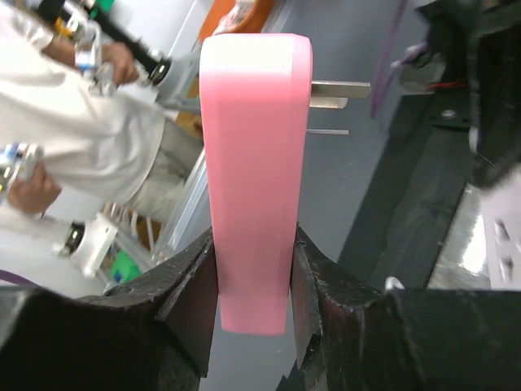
What is the depth value of the pink block @ x=254, y=75? Answer in metres.

In this image, the depth of the pink block @ x=254, y=75 is roughly 0.083m.

Estimate the pink block @ x=254, y=75's real width, not how big it looks in the image. Answer in metres.

The estimated width of the pink block @ x=254, y=75 is 0.029m.

